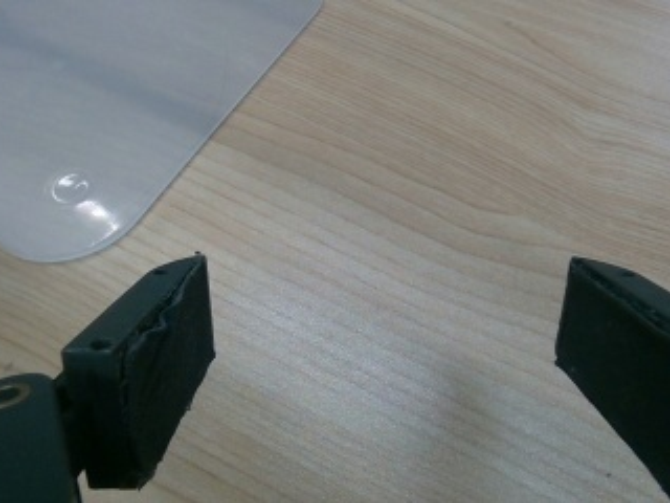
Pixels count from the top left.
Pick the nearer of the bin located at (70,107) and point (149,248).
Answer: Point (149,248)
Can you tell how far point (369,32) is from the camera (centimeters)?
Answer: 19.6 centimeters
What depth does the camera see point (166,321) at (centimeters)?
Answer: 7.4 centimeters
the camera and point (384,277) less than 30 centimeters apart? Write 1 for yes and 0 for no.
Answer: 1
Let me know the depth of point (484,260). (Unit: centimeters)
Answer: 15.0 centimeters
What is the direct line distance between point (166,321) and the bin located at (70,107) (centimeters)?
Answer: 13.9 centimeters
